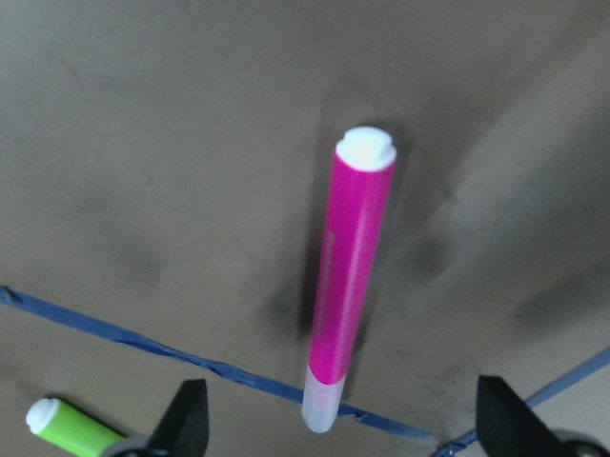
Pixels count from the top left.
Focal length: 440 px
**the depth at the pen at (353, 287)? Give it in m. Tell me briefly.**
Approximately 0.13 m.

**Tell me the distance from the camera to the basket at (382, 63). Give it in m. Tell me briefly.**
No basket in view, so I can't say.

